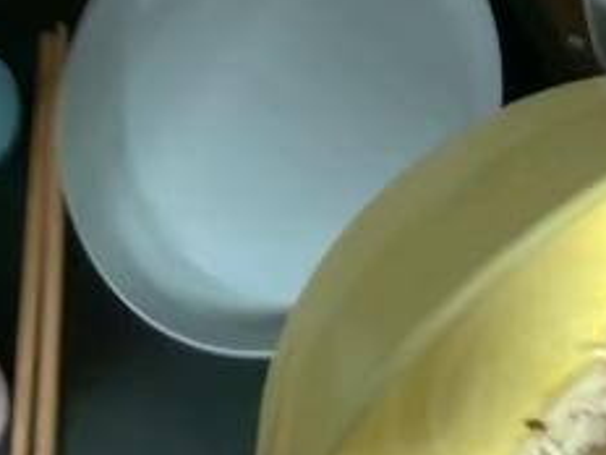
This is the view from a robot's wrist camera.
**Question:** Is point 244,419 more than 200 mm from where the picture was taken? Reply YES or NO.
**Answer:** YES

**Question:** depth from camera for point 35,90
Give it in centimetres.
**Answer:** ~39.2 cm

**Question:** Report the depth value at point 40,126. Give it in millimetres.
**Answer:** ~385 mm

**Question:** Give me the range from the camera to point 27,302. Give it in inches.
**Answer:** ~15.0 in

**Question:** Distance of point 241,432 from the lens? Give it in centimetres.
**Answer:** ~33.7 cm

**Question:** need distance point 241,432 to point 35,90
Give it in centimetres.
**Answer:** ~18.6 cm

